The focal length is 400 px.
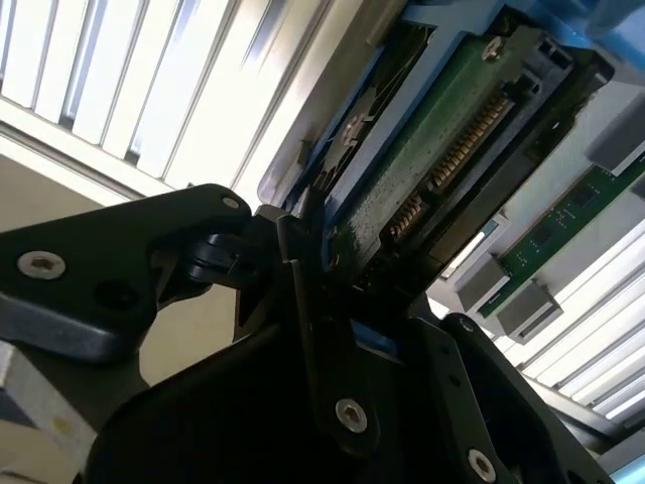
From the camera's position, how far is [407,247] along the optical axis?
0.336 ft

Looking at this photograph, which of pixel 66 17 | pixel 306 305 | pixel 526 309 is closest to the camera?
pixel 306 305

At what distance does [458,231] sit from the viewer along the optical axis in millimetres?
97

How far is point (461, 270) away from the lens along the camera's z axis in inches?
10.09

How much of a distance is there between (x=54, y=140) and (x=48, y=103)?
23mm

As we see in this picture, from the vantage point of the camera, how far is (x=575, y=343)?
29.2 cm

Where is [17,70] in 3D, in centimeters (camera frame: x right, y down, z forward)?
(-17.3, -9.7, 22.6)

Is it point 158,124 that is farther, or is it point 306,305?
point 158,124

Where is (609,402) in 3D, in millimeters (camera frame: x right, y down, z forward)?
(236, 133, 322)

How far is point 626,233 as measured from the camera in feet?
0.788

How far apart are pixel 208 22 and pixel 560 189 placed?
0.701 feet

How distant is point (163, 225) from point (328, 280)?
4.2 centimetres

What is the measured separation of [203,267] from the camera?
0.105 m

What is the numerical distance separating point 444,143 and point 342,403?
6.2 centimetres

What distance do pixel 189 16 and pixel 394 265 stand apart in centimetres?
17.9

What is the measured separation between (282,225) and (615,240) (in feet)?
0.743

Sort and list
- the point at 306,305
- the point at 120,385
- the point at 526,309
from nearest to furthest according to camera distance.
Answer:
the point at 120,385 < the point at 306,305 < the point at 526,309

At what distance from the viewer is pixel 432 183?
96 millimetres

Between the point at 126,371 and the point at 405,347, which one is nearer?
the point at 126,371

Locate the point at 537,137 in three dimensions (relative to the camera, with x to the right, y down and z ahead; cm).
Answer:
(4.7, -2.2, 8.5)

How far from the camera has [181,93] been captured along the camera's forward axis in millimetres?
224

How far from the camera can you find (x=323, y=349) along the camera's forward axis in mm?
78

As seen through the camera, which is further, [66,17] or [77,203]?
[77,203]
